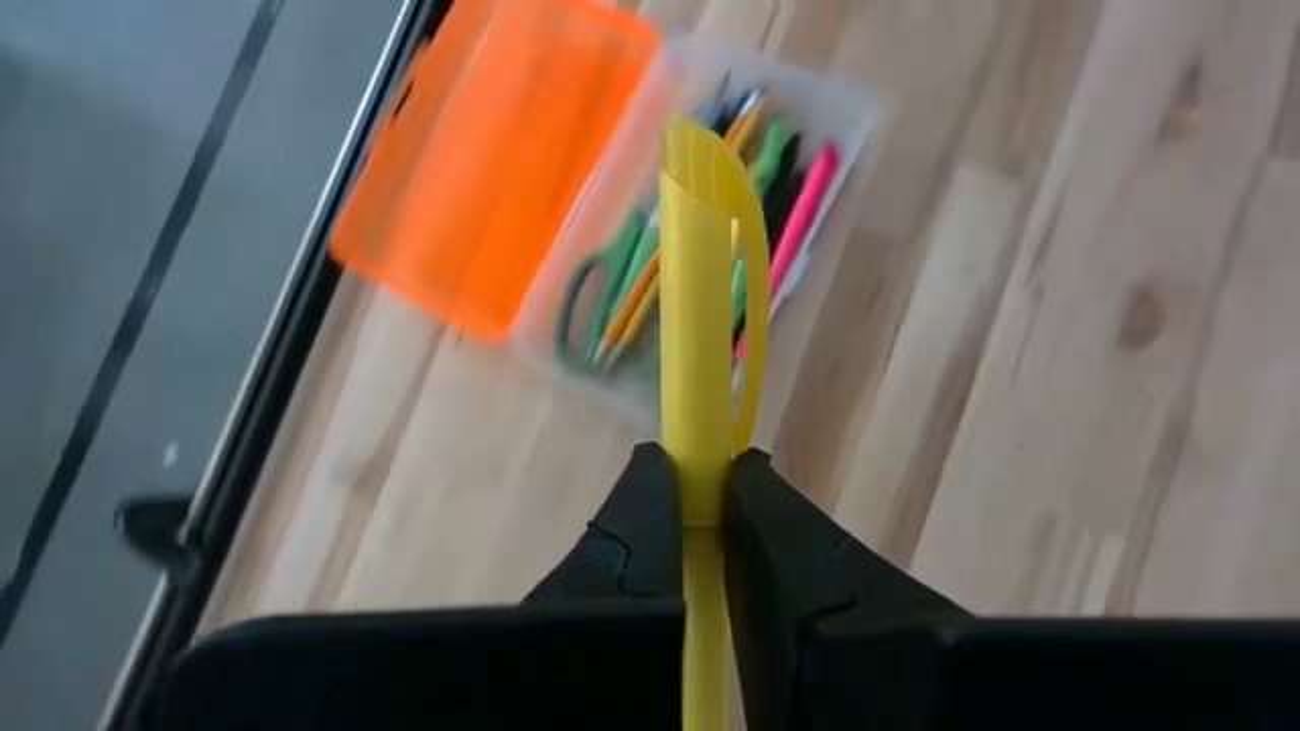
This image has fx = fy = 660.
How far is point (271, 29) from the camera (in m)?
1.705
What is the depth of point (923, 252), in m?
0.364
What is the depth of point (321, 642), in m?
0.034
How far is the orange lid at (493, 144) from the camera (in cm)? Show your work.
True span ≈ 12.6 cm
Endpoints: (397, 93), (579, 189)
Span in pixels = √((579 − 397)² + (189 − 93)²) = 206 px
Distance from the camera = focal length × true span ÷ span in pixels = 660 × 12.6 ÷ 206 = 40.4 cm
